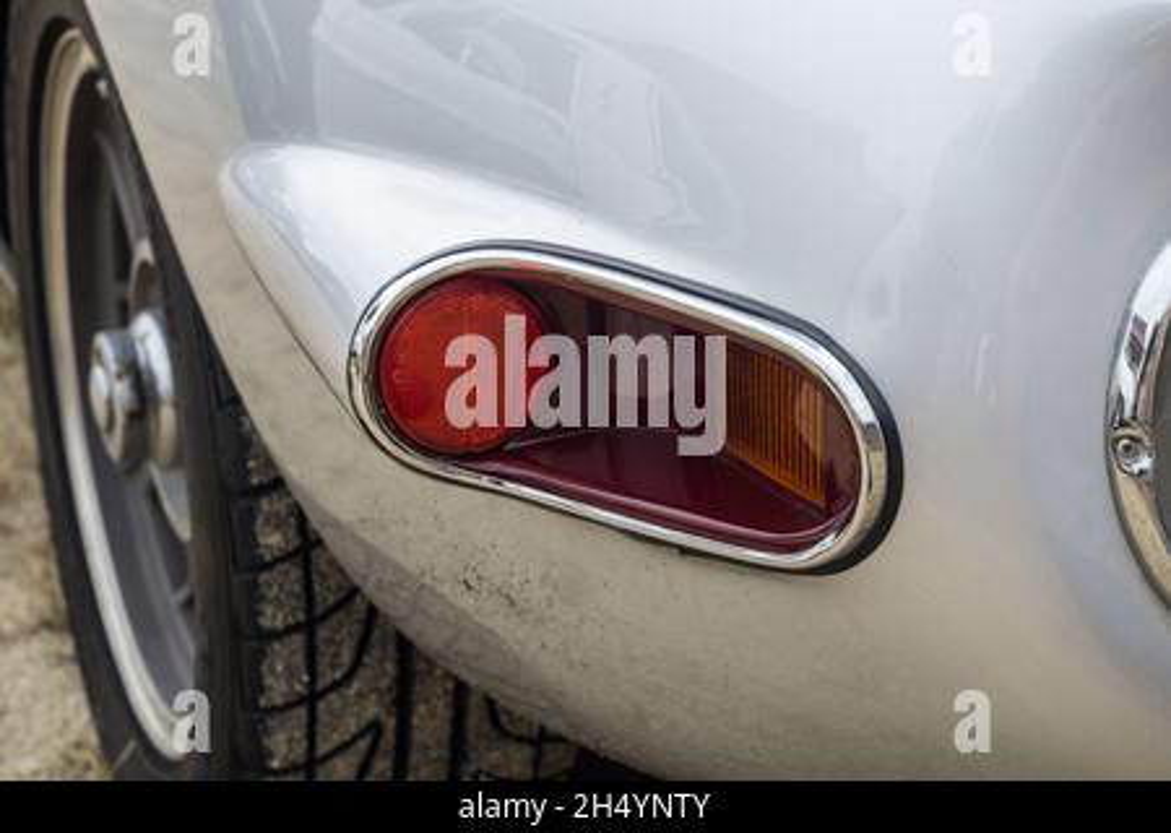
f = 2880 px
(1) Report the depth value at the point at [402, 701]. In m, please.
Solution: 1.419 metres.
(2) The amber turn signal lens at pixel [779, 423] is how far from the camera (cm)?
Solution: 115.2 centimetres.
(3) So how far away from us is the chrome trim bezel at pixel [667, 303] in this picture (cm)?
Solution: 113.3 centimetres.
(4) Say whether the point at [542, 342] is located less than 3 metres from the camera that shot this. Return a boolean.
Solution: True
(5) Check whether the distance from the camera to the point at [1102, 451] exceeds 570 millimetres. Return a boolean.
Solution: True
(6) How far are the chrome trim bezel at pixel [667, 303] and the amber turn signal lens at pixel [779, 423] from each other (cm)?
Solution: 6.8 centimetres.
